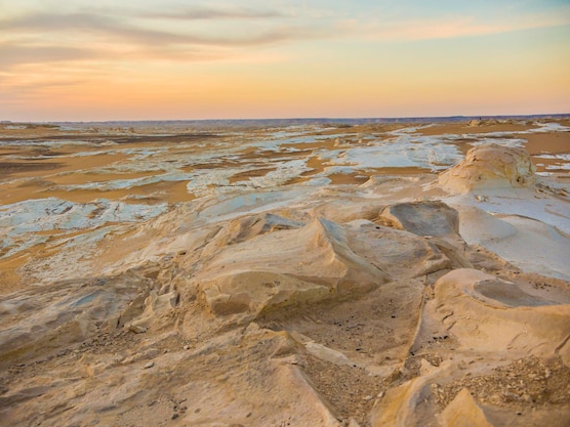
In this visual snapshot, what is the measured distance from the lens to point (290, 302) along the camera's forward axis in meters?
4.45

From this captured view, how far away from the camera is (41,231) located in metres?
11.1

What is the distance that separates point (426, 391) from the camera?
2.84 m

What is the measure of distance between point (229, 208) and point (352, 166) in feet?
34.8

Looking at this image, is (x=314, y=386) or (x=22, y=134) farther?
(x=22, y=134)

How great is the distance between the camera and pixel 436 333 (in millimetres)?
3981

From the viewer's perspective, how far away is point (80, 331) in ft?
15.1

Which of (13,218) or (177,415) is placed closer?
(177,415)

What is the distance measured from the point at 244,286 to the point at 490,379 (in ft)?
8.33

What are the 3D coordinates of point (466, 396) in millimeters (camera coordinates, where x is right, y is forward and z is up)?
(1156, 2647, -1166)

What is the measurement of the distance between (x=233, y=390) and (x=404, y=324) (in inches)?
78.1

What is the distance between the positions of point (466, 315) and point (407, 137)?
108 feet

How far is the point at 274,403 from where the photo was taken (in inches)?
116

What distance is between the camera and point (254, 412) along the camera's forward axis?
2.90 meters

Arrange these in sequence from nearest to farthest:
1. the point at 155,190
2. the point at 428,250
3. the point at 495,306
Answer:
the point at 495,306
the point at 428,250
the point at 155,190

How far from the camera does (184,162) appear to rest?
24.6 meters

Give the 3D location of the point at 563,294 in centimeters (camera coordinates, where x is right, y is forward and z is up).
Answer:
(327, 492, -95)

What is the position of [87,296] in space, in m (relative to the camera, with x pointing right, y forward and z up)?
(-2.60, 5.37, -1.10)

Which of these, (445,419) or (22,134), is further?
(22,134)

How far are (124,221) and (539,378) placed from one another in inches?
440

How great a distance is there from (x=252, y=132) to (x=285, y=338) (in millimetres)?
60225

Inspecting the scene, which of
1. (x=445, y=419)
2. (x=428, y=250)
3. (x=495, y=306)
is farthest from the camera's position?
(x=428, y=250)

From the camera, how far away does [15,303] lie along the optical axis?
5.24 m
